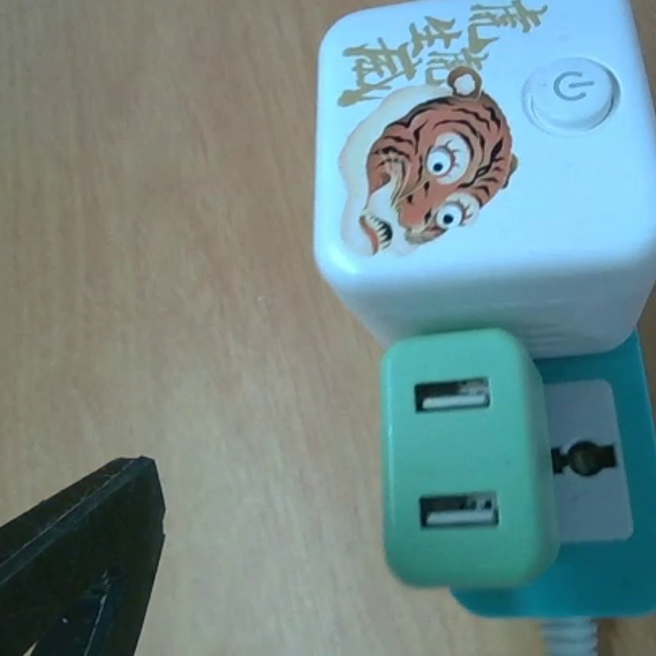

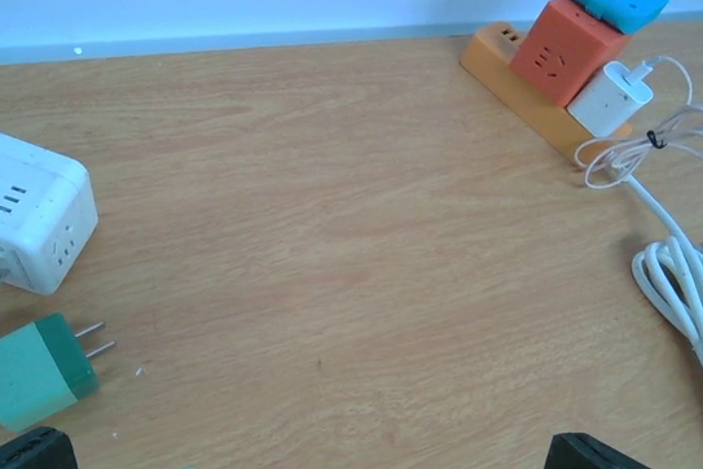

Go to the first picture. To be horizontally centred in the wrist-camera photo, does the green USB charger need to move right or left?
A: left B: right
A

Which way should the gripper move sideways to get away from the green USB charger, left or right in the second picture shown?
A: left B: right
B

